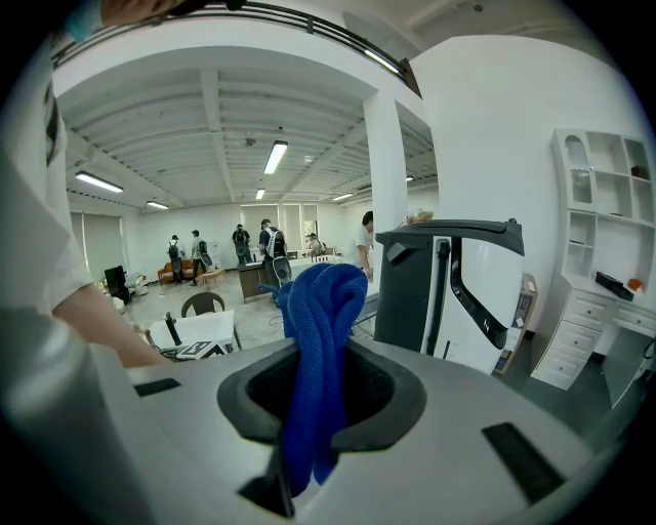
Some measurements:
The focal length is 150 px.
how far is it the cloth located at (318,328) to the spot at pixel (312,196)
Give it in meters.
I'd say 4.971 meters.
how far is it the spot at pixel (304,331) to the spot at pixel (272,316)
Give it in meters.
I'd say 2.553 meters.
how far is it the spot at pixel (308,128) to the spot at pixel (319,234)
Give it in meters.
I'd say 3.192 meters.
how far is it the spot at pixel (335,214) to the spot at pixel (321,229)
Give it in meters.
I'd say 0.679 meters.
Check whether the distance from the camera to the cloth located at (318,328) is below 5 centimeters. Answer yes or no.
no
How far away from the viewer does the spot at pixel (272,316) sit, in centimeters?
It's about 233.6 centimeters away.
